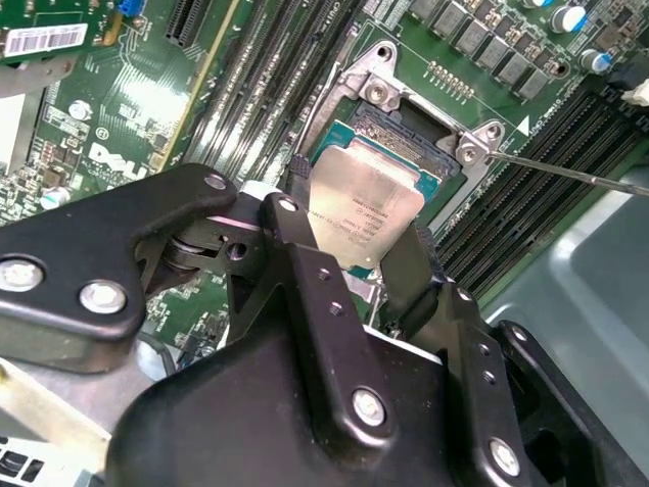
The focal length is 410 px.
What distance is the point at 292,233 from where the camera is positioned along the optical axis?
0.099 meters

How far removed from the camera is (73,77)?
157 millimetres

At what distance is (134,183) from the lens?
8.8cm

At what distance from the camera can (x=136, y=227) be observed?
77 millimetres

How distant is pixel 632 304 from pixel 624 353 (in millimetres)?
20

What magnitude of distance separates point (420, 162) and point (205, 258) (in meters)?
0.106

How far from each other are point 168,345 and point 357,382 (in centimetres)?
19.6

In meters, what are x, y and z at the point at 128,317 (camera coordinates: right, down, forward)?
(-0.029, 0.011, 0.060)

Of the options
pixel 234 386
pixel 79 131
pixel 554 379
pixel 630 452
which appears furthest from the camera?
pixel 79 131

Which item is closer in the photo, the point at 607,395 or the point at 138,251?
the point at 138,251

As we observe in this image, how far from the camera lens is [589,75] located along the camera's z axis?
155 millimetres

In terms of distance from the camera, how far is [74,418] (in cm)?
5.5

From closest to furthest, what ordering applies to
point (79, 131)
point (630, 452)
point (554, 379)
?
point (554, 379) < point (630, 452) < point (79, 131)

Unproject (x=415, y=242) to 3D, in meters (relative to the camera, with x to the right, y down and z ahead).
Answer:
(0.032, 0.000, 0.144)

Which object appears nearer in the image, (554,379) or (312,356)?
(312,356)

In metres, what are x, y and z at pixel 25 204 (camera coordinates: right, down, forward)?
(-0.140, -0.018, 0.186)

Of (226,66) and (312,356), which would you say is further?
(226,66)

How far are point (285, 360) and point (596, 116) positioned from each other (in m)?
0.162

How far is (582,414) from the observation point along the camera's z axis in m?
0.091

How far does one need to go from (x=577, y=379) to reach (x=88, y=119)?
222mm

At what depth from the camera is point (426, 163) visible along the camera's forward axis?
0.172 meters

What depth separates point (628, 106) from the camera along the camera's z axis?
154 millimetres

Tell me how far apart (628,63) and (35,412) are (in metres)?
0.196
